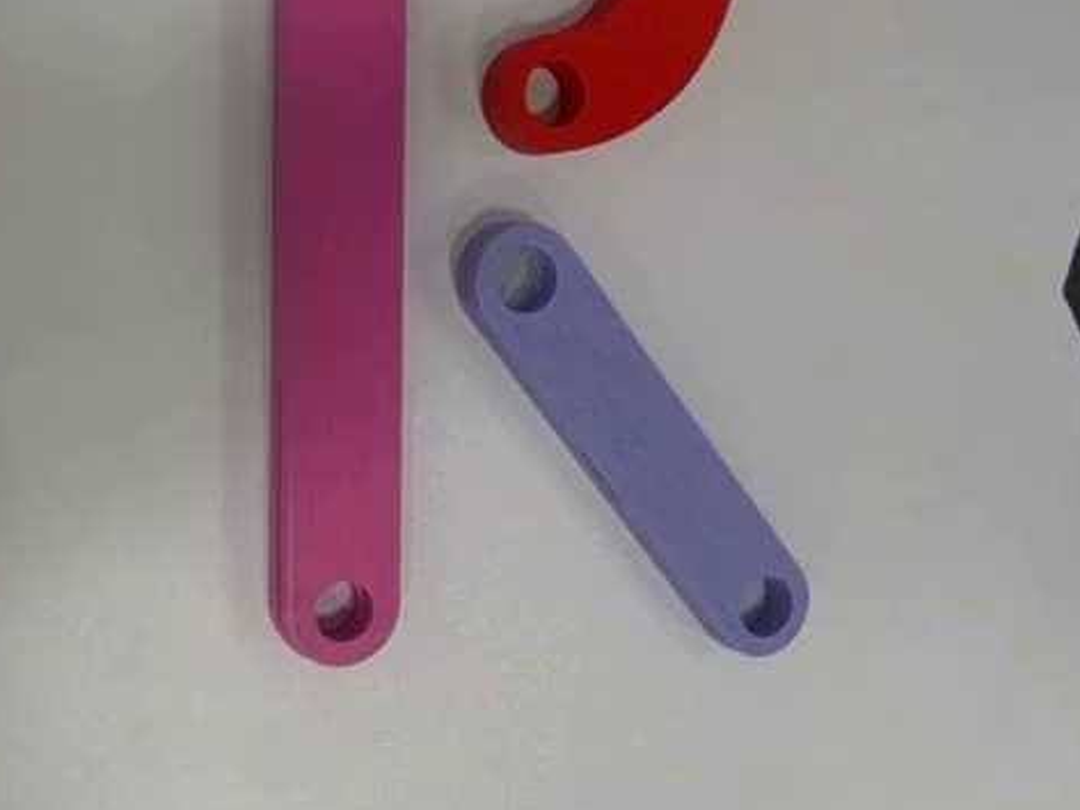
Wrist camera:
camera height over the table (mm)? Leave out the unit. 209
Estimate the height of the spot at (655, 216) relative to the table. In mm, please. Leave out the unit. 0
